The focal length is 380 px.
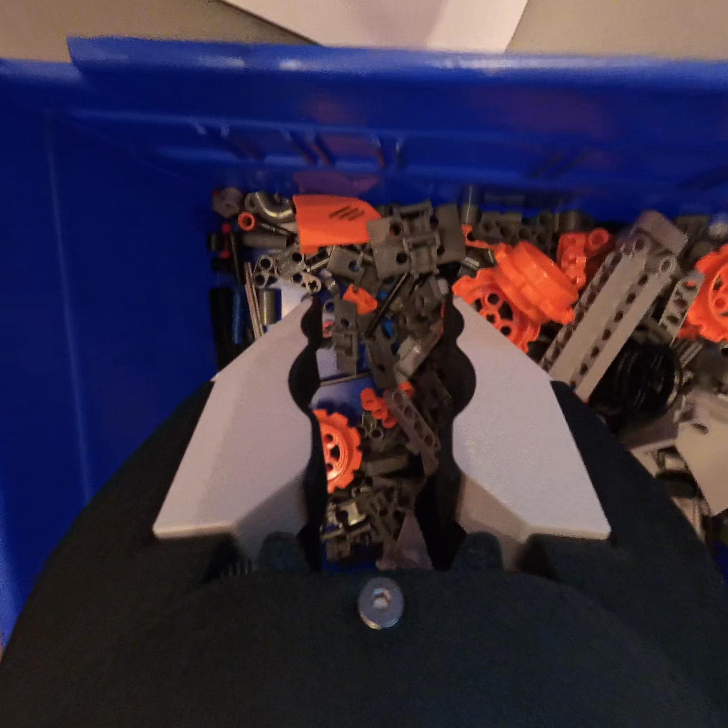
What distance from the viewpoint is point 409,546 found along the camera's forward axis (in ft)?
0.617

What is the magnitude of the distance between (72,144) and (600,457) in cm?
15.6

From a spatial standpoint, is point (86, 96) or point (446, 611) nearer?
point (446, 611)

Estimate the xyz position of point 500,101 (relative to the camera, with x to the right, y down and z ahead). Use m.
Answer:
(0.028, -0.054, 0.073)

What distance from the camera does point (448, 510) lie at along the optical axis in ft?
0.254

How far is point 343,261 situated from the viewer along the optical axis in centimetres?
16.2

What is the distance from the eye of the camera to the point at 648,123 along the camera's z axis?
0.075 meters

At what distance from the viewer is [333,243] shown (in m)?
0.152

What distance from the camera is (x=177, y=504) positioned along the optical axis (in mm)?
69

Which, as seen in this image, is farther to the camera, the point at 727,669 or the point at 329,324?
the point at 329,324

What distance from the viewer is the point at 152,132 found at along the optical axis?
0.107m

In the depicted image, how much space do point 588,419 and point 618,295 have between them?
0.254 feet

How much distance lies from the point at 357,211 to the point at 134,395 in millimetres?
111

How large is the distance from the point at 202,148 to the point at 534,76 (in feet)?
0.324

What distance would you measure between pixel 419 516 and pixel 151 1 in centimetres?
25.7

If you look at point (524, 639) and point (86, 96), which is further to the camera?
point (86, 96)

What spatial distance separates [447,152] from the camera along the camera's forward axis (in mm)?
101

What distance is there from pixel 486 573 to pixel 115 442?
13.8 centimetres

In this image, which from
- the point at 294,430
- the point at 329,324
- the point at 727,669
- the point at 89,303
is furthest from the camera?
the point at 329,324

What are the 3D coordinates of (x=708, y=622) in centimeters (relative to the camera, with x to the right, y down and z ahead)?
(4.6, 3.4, 5.0)

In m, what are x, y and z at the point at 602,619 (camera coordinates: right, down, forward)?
(0.030, 0.032, 0.048)

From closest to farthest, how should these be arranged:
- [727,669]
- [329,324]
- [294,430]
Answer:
[727,669], [294,430], [329,324]

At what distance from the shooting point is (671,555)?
57mm
